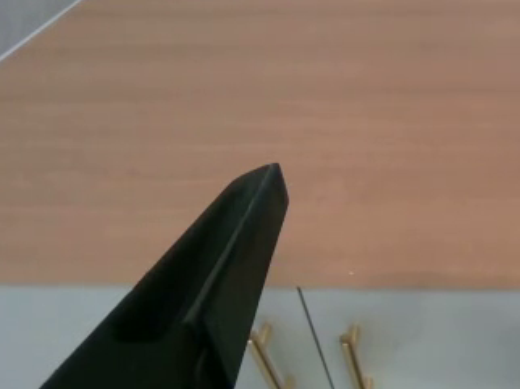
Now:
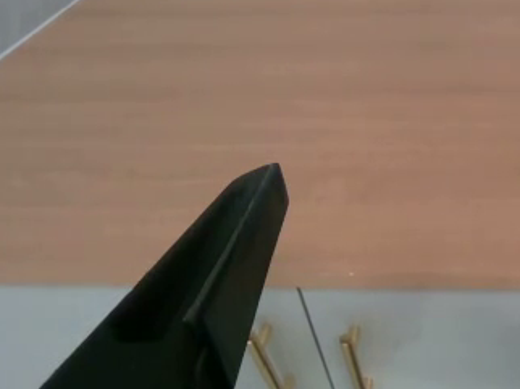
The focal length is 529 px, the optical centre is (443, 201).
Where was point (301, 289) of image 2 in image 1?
[301, 289]
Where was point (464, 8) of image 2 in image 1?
[464, 9]
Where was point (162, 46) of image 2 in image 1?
[162, 46]
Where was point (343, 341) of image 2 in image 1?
[343, 341]
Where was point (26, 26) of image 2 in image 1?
[27, 27]
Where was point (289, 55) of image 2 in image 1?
[290, 56]
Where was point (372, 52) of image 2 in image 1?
[372, 53]
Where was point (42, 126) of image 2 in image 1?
[43, 127]
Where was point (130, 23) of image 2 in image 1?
[130, 24]
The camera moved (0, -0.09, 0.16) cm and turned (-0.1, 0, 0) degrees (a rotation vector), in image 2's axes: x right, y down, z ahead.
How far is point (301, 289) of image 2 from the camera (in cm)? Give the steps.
Same point in image 1: (301, 289)
Lens distortion: small
Without the rotation = (301, 289) rotated by (0.1, 0, 0) degrees = (301, 288)
Parallax in y = 288 − 289 = -1 px, too small to triangulate
Depth ≈ 40.7 cm
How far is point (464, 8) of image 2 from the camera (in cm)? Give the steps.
Same point in image 1: (464, 9)
Lens distortion: small
Without the rotation = (464, 9) rotated by (0.1, 0, 0) degrees = (464, 8)
Parallax in x = 464 − 464 = 0 px, too small to triangulate
Depth ≈ 75.0 cm
